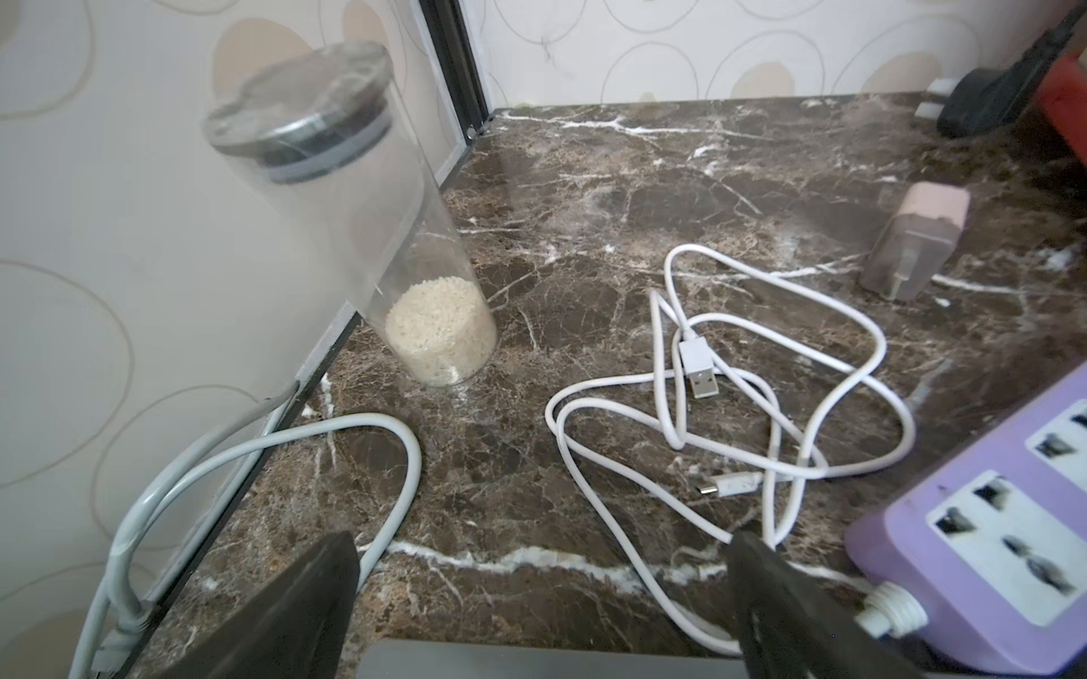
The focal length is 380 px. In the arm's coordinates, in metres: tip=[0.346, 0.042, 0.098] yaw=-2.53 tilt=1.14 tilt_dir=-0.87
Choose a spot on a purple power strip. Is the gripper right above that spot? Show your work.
Purple power strip: pixel (979, 538)
Going straight down, the gripper lands at: (576, 597)
Gap right in the image ≈ 0.138 m
Gap up in the image ≈ 0.009 m
Image right, in the arm's axes = (cos(yaw), sin(yaw)) = (cos(-2.53), sin(-2.53)) = (-0.819, -0.574)
Image up, in the arm's axes = (-sin(yaw), cos(yaw)) = (0.574, -0.819)
Move = gap right · image right + gap up · image up = 0.138 · (-0.819, -0.574) + 0.009 · (0.574, -0.819) = (-0.108, -0.087) m
New position = tip + move = (0.346, 0.042) + (-0.108, -0.087) = (0.238, -0.045) m
Distance to move = √((-0.108)² + (-0.087)²) = 0.139 m
Lined up (within 0.02 m)? 0.139 ≥ 0.02, so no
